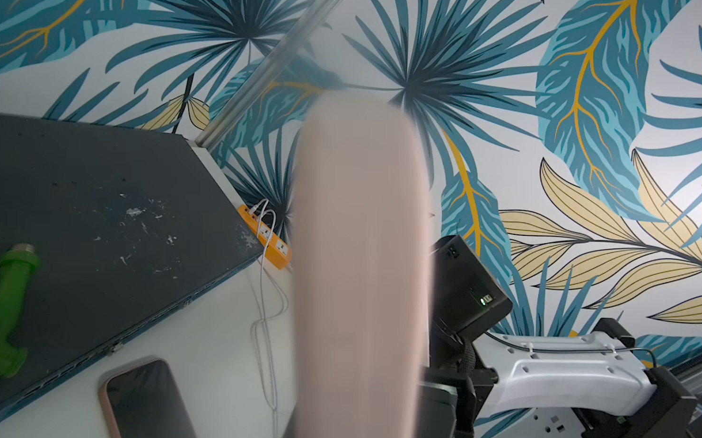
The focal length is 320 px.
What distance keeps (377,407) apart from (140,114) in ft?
2.305

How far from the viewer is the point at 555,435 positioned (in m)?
0.404

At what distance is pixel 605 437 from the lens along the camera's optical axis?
36.1cm

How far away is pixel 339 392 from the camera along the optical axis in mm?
63

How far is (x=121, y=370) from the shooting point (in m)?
0.344

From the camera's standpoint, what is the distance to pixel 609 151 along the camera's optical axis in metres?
0.631

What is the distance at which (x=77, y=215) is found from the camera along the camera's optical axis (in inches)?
14.12

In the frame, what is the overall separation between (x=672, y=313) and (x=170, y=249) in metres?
0.917

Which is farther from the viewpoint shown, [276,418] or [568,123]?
[568,123]

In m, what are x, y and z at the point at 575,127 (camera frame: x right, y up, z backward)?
(0.438, 0.170, -0.636)

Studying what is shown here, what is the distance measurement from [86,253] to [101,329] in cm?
8.7

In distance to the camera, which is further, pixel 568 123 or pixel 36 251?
pixel 568 123

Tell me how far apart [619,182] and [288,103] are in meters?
0.712

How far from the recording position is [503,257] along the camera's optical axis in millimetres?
703

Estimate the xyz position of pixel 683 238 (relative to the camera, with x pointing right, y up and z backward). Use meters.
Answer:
(0.626, -0.032, -0.629)

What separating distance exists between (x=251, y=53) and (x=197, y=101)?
0.157 m

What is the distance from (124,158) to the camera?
46.9 cm

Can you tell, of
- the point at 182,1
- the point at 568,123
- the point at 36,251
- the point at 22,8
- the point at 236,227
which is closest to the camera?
the point at 36,251

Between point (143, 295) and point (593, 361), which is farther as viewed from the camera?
point (143, 295)

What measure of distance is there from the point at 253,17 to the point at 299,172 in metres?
0.679

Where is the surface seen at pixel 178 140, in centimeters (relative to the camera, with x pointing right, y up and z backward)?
(-34.6, 14.8, -61.3)

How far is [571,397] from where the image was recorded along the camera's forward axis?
1.086 ft

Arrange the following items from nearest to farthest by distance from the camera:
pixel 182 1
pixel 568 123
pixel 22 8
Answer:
pixel 22 8 < pixel 182 1 < pixel 568 123
